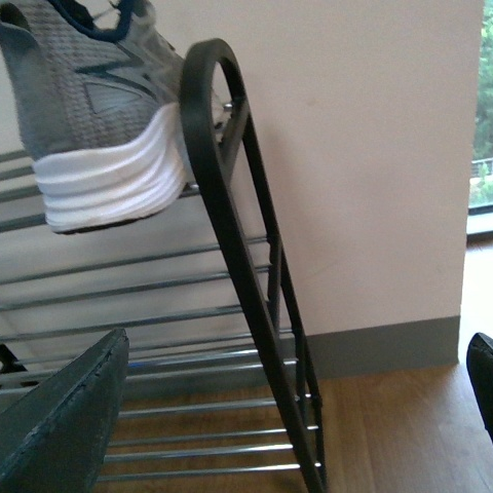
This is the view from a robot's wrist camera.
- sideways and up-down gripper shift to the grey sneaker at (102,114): Left 10 cm / up 2 cm.
